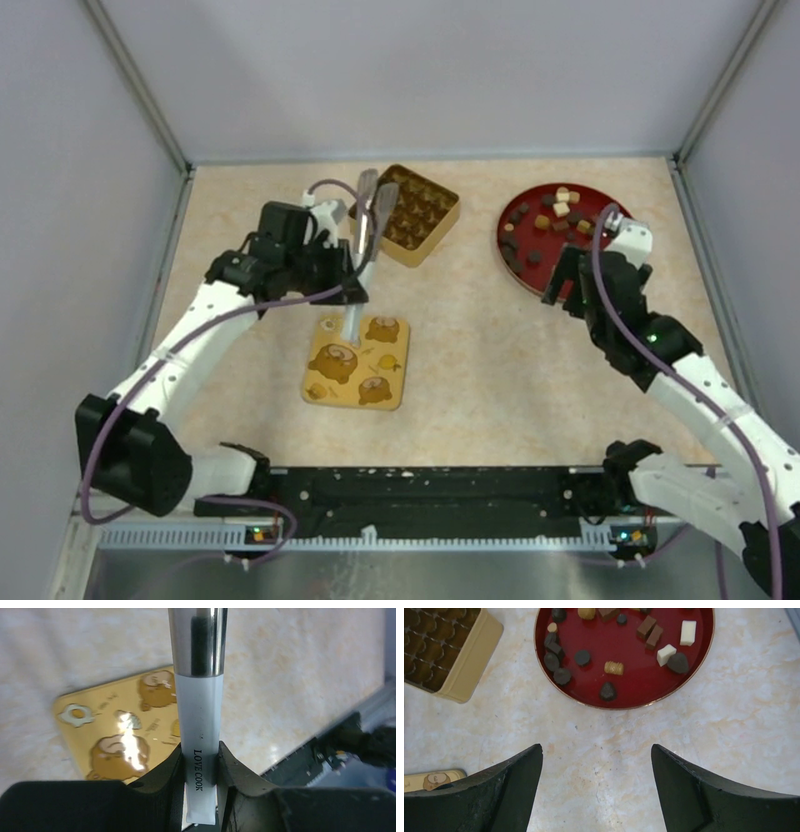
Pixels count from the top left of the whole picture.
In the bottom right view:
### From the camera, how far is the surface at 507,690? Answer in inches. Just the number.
15.0

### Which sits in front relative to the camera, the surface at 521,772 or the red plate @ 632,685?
surface at 521,772

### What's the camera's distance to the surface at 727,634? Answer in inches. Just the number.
13.1

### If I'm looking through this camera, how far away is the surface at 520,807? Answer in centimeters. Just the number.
10.7

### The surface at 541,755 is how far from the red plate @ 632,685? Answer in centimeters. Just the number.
23.1

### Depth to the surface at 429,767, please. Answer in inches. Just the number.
14.9

